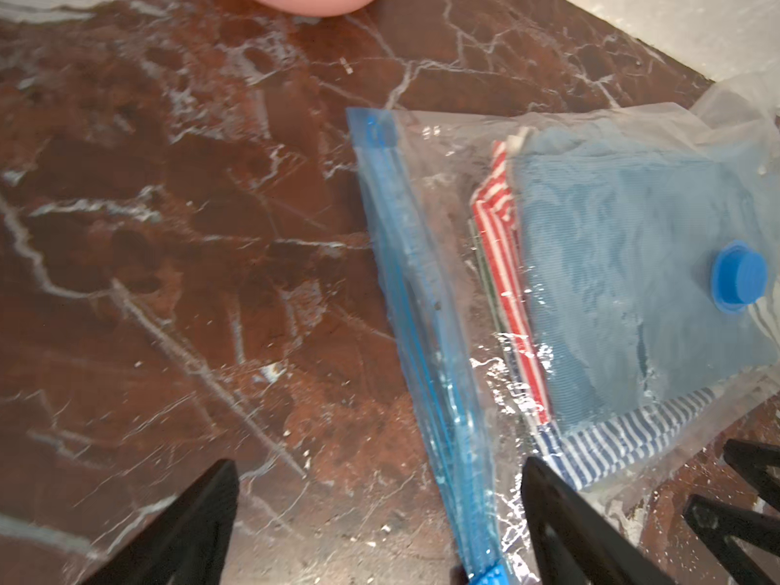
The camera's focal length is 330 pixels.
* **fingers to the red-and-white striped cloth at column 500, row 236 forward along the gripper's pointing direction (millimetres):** 168
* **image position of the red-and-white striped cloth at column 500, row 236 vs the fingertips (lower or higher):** higher
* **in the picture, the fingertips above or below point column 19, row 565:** above
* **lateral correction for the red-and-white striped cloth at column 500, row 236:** right
